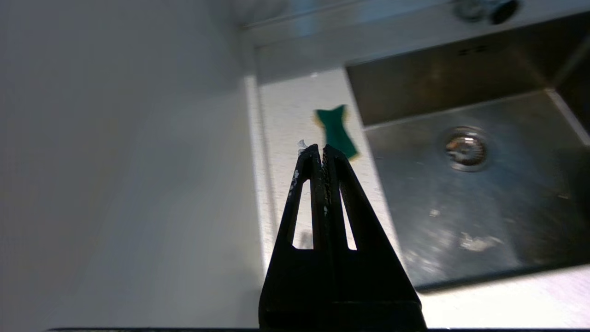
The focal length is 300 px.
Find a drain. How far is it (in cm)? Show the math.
Pixel: (466, 145)
Opposite edges: (445, 148), (487, 148)
Size in the image = 487 - 445 = 42 px
Real size ≈ 8.4 cm
Depth = focal length × real size / size in the image = 300 × 8.4 / 42 = 60.0 cm
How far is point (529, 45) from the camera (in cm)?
55.4
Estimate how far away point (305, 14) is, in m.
0.589
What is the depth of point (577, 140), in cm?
60.0
